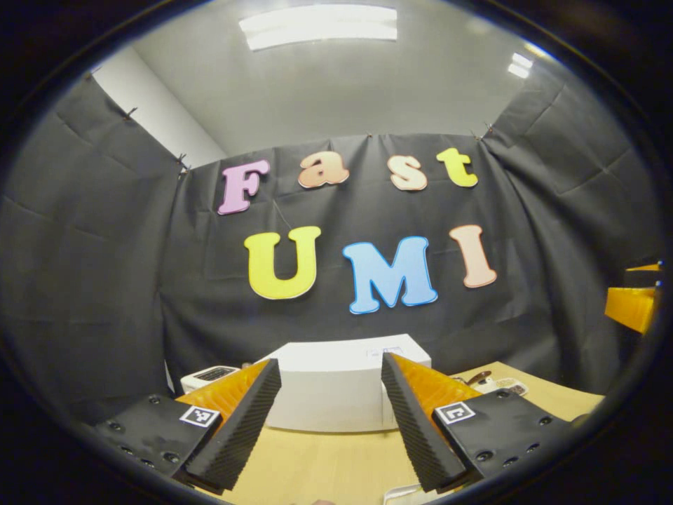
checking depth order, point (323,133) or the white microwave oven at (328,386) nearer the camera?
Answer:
white microwave oven at (328,386)
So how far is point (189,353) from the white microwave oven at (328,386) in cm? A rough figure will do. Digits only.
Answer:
82
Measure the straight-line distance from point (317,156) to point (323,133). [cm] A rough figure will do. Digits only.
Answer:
152
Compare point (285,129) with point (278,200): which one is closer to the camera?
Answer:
point (278,200)
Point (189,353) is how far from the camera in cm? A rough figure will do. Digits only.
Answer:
81
